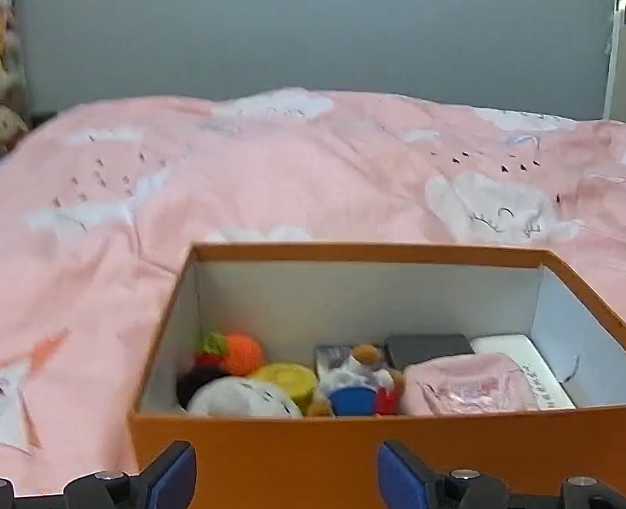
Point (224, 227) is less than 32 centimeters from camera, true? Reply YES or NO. NO
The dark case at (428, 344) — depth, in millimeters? 397 millimeters
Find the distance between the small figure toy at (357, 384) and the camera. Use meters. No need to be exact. 0.35 meters
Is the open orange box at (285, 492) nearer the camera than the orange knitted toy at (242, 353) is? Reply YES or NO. YES
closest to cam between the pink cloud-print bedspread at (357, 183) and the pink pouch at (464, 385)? The pink pouch
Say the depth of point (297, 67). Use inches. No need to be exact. 65 inches
